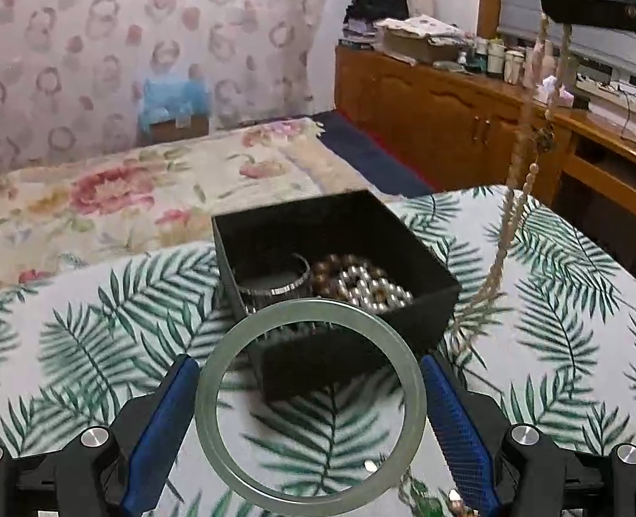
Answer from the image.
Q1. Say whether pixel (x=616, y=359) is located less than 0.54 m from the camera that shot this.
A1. yes

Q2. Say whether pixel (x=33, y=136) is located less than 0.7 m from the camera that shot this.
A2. no

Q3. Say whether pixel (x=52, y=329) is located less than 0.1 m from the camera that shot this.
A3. no

